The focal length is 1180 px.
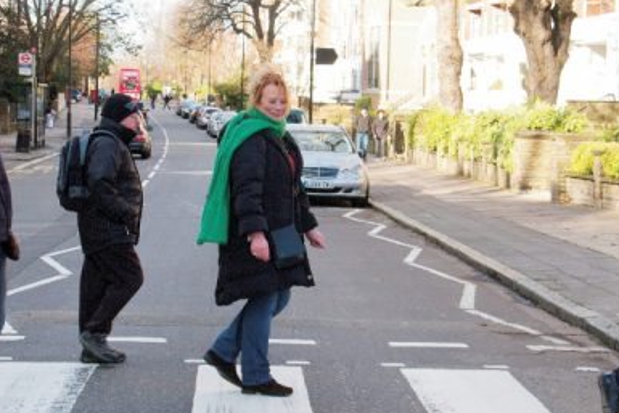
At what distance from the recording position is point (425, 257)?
49.9 ft

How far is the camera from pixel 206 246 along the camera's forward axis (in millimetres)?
15329

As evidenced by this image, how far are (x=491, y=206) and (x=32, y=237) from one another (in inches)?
362

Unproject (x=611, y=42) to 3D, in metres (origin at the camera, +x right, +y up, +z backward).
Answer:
(9.54, 5.17, -37.84)

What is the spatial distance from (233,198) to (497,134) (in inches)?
829

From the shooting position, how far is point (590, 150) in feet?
68.9

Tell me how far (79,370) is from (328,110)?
61.2 metres

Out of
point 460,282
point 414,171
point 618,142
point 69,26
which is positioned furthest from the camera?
point 69,26

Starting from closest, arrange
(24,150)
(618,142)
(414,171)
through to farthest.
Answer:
(618,142) < (414,171) < (24,150)

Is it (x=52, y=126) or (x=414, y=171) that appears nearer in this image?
(x=414, y=171)

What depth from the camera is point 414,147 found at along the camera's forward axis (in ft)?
126

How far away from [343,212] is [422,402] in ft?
49.3

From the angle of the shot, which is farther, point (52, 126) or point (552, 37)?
point (52, 126)

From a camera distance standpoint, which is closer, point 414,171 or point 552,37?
point 552,37

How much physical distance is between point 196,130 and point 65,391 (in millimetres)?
73654

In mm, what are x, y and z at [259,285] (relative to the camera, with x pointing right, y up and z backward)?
(-278, -440, -6568)

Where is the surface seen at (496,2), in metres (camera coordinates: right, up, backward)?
(7.64, 8.36, -49.04)

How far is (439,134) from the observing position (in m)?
33.6

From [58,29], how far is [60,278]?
174 feet

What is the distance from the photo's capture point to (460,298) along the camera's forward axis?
11.6m

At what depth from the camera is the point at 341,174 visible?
22624 millimetres

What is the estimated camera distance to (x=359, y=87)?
238 feet

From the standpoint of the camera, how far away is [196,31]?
73.8 metres
